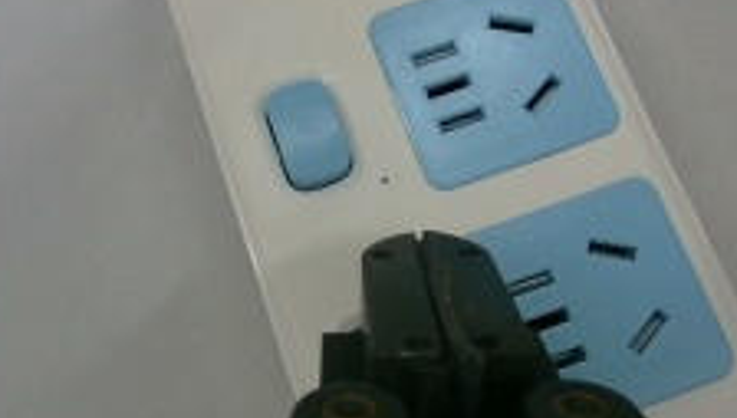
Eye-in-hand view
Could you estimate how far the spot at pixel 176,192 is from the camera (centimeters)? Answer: About 15.1 centimeters from the camera.
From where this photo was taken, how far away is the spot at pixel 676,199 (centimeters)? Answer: Somewhere near 11.8 centimeters.
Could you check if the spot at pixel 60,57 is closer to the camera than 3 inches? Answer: No
